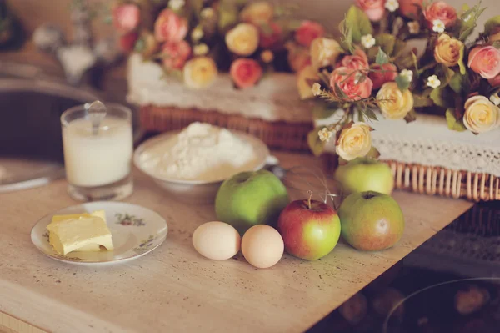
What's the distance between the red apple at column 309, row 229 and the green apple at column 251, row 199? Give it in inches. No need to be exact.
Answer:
Roughly 3 inches
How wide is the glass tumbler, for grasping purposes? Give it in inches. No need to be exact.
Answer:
Roughly 3 inches
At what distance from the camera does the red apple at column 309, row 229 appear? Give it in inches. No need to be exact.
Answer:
Roughly 38 inches
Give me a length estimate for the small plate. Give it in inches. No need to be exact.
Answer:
Roughly 6 inches
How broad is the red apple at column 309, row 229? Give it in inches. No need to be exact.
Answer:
Roughly 3 inches
